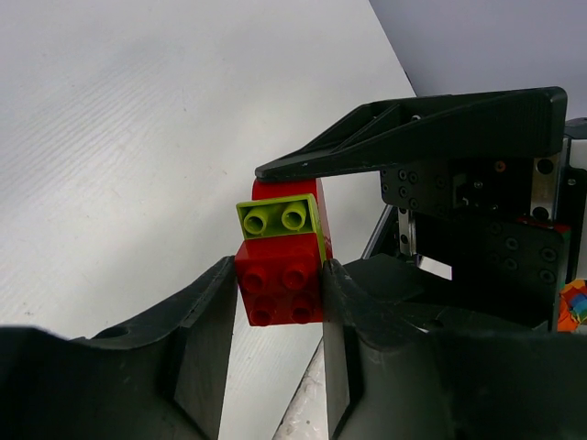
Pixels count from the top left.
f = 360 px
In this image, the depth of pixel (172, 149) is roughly 12.5 in.
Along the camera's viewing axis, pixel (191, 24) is 13.2 in out.
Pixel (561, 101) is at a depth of 4.6 in.
